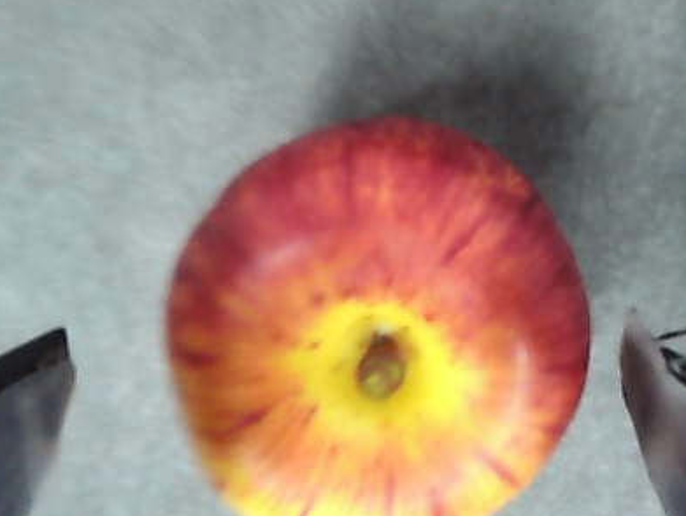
Which is closer to the camera if you compare the apple located at x=378, y=332 and the point at x=118, y=381? Answer in a sentence.
Pretty sure it's the apple located at x=378, y=332.
What distance separates the point at x=257, y=353 from the camera? Answer in a sentence.
The depth is 12.0 centimeters.
Determine whether the point at x=216, y=64 is positioned farther from the camera than the point at x=523, y=251. Return a boolean.
true
Does the point at x=481, y=320 lie farther from the camera than the point at x=114, y=88? Return a boolean.
false
Distance of the point at x=646, y=11 from the lens? Tell me briefly.
Maybe 16.2 centimeters.
